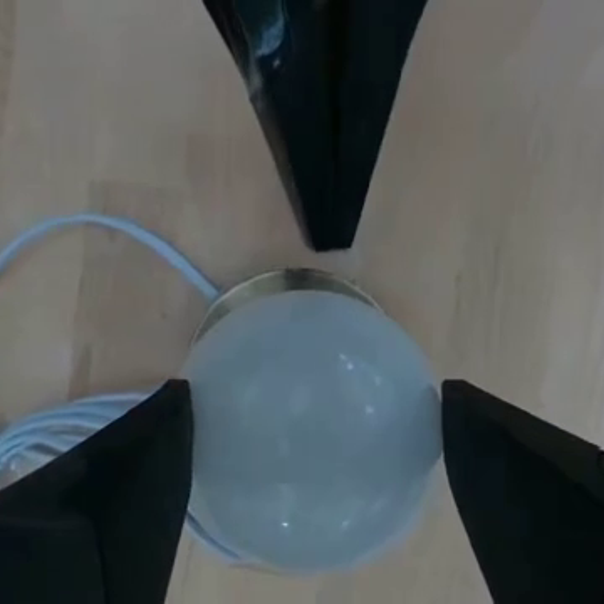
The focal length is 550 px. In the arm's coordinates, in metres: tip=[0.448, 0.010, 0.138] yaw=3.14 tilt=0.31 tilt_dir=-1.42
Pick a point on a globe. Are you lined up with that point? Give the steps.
Globe: pixel (309, 440)
Going straight down, the gripper lands at: (318, 397)
Gap right in the picture ≈ -0.002 m
Gap up in the picture ≈ -0.005 m
Picture right, in the arm's axes = (cos(yaw), sin(yaw)) = (cos(3.14), sin(3.14)) = (-1.000, 0.002)
Picture up, in the arm's axes = (-sin(yaw), cos(yaw)) = (-0.002, -1.000)
Move = gap right × picture right + gap up × picture up = -0.002 × (-1.000, 0.002) + (-0.005) × (-0.002, -1.000) = (0.002, 0.005) m
Goal = tip + move = (0.448, 0.010) + (0.002, 0.005) = (0.450, 0.015) m
Length of the move = √(0.002² + 0.005²) = 0.005 m
Lined up (within 0.02 m)? 0.005 < 0.02, so yes
